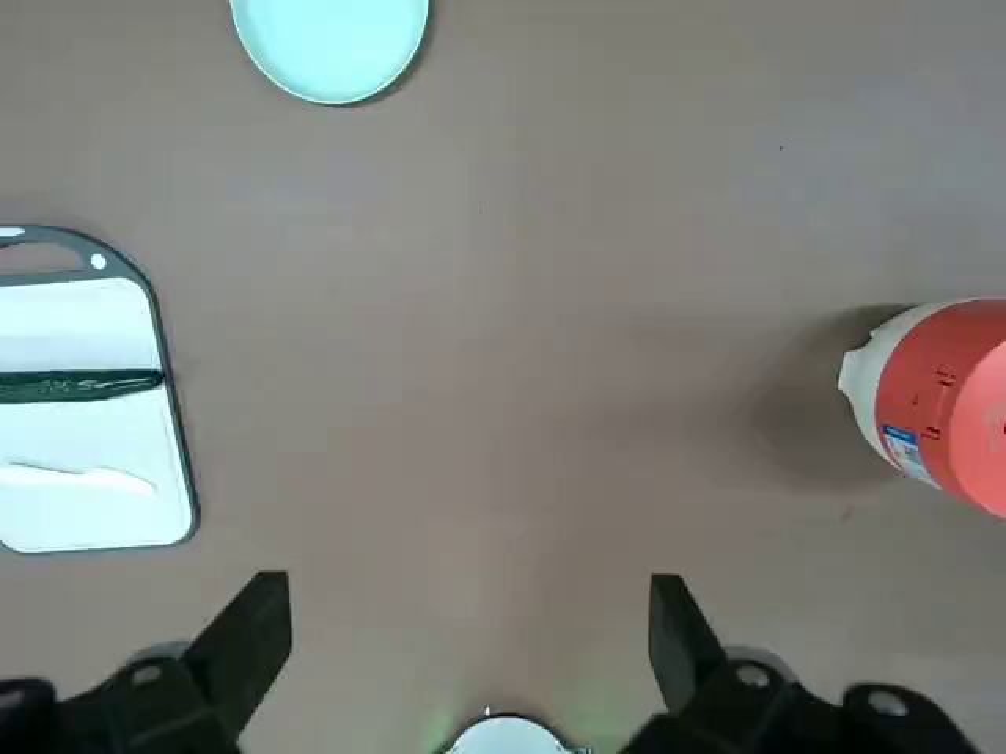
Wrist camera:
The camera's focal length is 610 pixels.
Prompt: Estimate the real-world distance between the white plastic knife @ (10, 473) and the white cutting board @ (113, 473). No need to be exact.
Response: 0.12 metres

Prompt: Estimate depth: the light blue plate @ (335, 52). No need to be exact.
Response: 0.58 metres

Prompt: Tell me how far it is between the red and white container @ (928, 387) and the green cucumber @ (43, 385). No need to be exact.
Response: 0.85 metres

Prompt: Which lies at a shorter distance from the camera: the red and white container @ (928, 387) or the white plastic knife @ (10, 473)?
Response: The red and white container

